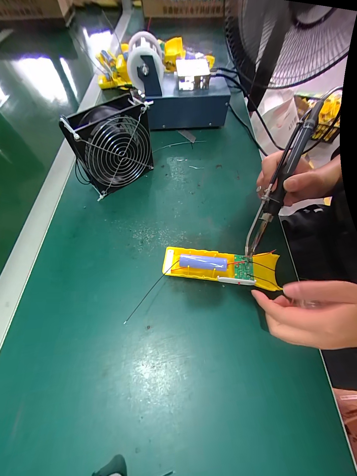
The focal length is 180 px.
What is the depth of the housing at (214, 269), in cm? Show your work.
Edges: (163, 266), (275, 271)
True size across the view ≈ 16.3 cm
Apparent size = sqrt((275 - 163)^2 + (271 - 266)^2) = 112 px
Distance = focal length * true size / apparent size = 180 * 16.3 / 112 = 26.2 cm
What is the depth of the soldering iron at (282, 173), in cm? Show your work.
Edges: (315, 104), (249, 256)
True size across the view ≈ 20.8 cm
Apparent size = sqrt((315 - 249)^2 + (256 - 104)^2) = 166 px
Distance = focal length * true size / apparent size = 180 * 20.8 / 166 = 22.6 cm
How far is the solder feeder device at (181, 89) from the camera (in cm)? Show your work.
Edges: (130, 81), (226, 81)
True size across the view ≈ 21.4 cm
Apparent size = 226 - 130 = 96 px
Distance = focal length * true size / apparent size = 180 * 21.4 / 96 = 40.1 cm
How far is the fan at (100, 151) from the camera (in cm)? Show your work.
Edges: (95, 105), (131, 183)
True size across the view ≈ 14.6 cm
Apparent size = sqrt((131 - 95)^2 + (183 - 105)^2) = 86 px
Distance = focal length * true size / apparent size = 180 * 14.6 / 86 = 30.6 cm
